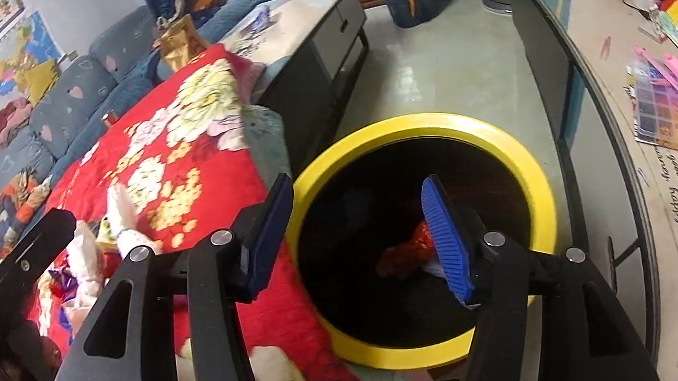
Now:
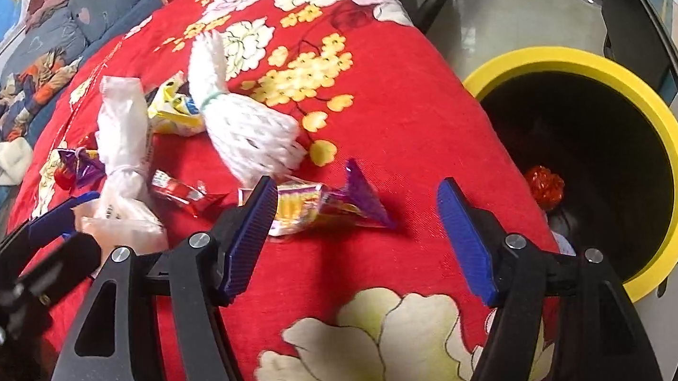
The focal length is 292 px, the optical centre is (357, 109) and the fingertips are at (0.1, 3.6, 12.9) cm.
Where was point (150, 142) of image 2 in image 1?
[101, 259]
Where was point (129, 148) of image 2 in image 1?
[87, 267]
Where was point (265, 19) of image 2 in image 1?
[160, 155]
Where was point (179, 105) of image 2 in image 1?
[110, 235]
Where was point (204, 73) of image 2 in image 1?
[115, 216]
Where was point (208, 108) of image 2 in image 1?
[118, 240]
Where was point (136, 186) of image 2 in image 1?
[94, 289]
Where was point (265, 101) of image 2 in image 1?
[156, 227]
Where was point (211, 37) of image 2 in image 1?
[115, 190]
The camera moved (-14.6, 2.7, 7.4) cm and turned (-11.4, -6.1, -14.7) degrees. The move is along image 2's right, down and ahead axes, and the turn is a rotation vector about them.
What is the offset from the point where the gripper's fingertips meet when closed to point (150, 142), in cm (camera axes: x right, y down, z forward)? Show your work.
Same point in image 1: (101, 259)
Lens distortion: too large to triangulate
Depth ≈ 18.6 cm
Right of the camera ≈ -16.2 cm
Down from the camera ≈ 2.6 cm
From the fingertips = (right, down, depth) − fingertips = (-16.2, 2.6, 18.6) − (0.1, 3.6, 12.9) = (-16.3, -1.0, 5.7) cm
If I closed now, would that point be between the fingertips? no
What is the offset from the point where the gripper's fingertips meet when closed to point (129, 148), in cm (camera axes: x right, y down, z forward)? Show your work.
Same point in image 1: (87, 267)
Lens distortion: too large to triangulate
Depth ≈ 16.2 cm
Right of the camera ≈ -16.5 cm
Down from the camera ≈ 2.9 cm
From the fingertips = (right, down, depth) − fingertips = (-16.5, 2.9, 16.2) − (0.1, 3.6, 12.9) = (-16.6, -0.7, 3.3) cm
If I closed now, would that point be between the fingertips? no
